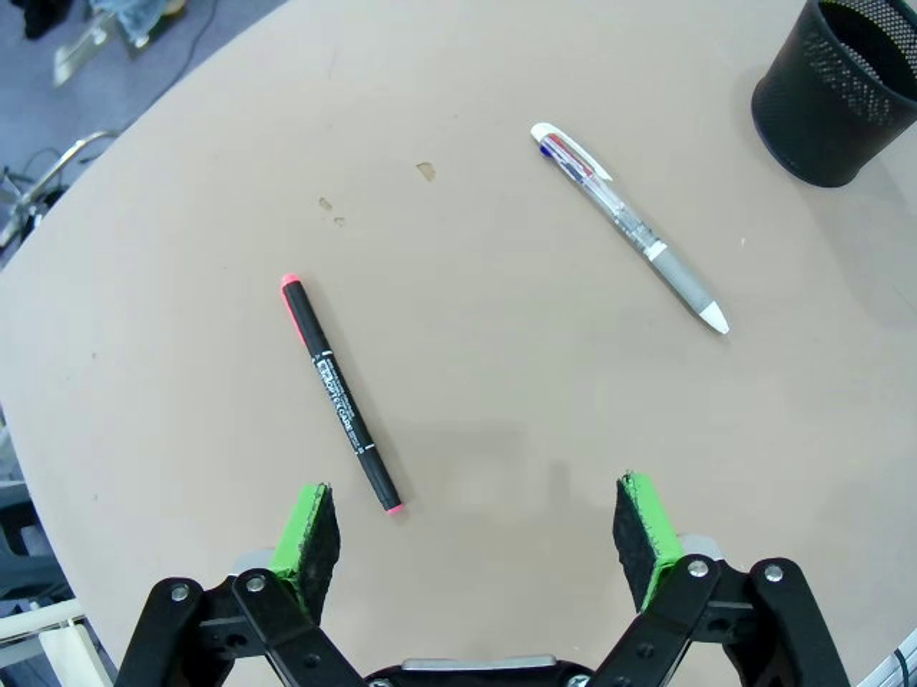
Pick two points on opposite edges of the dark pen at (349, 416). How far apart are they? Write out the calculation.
True size ≈ 13.3 cm
Edge pixels: (285, 275), (394, 513)
Apparent size = √((394 - 285)² + (513 - 275)²) = 262 px
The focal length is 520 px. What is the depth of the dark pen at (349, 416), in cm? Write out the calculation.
Depth = focal length × true size / apparent size = 520 × 13.3 / 262 = 26.4 cm
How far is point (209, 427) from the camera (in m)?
0.267
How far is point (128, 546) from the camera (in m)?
0.268
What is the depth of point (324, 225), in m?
0.269
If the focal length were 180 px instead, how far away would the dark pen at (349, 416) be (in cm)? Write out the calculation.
Depth = focal length × true size / apparent size = 180 × 13.3 / 262 = 9.1 cm
